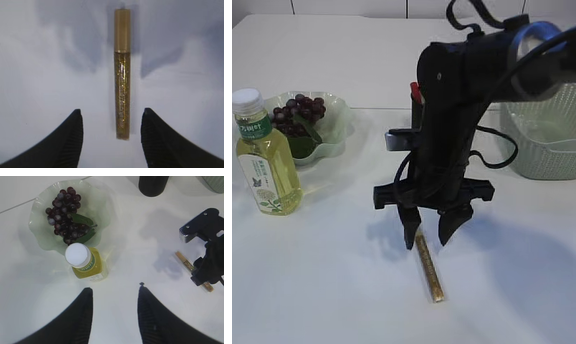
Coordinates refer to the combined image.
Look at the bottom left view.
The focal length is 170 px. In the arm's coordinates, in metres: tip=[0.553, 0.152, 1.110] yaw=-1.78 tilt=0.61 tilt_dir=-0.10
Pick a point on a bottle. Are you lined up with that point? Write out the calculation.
Bottle: pixel (86, 263)
Going straight down, the gripper lands at: (122, 296)
Error right in the picture ≈ -0.059 m
Error up in the picture ≈ 0.054 m
Picture right, in the arm's axes = (cos(yaw), sin(yaw)) = (cos(-1.78), sin(-1.78)) = (-0.208, -0.978)
Picture up, in the arm's axes = (-sin(yaw), cos(yaw)) = (0.978, -0.208)
Move = error right × picture right + error up × picture up = -0.059 × (-0.208, -0.978) + 0.054 × (0.978, -0.208) = (0.065, 0.046) m
New position = tip + move = (0.553, 0.152) + (0.065, 0.046) = (0.618, 0.198) m
Length of the move = √(0.065² + 0.046²) = 0.080 m
Lined up (within 0.02 m)? 0.080 ≥ 0.02, so no
